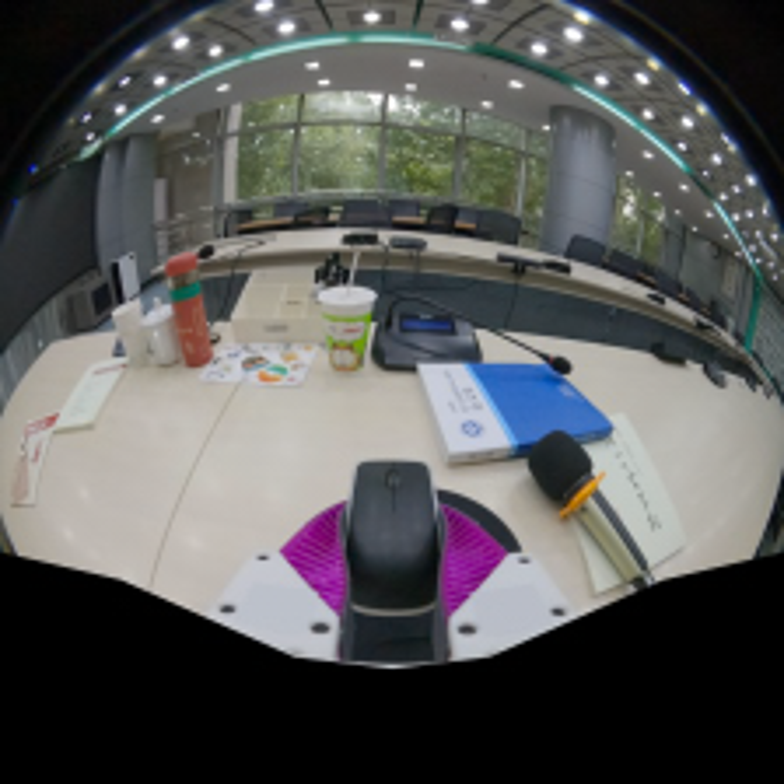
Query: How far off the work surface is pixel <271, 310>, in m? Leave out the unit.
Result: 0.061
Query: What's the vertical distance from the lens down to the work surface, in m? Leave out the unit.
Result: 0.294
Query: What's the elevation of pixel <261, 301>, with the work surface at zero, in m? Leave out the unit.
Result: 0.072
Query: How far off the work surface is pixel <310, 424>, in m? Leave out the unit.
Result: 0.000
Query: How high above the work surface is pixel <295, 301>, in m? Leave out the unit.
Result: 0.072
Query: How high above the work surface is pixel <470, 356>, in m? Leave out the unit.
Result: 0.019
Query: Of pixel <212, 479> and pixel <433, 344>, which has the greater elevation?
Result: pixel <433, 344>
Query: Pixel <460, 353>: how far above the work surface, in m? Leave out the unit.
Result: 0.024
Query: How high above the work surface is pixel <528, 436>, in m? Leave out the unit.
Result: 0.028
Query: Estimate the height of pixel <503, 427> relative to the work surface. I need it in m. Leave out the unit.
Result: 0.027
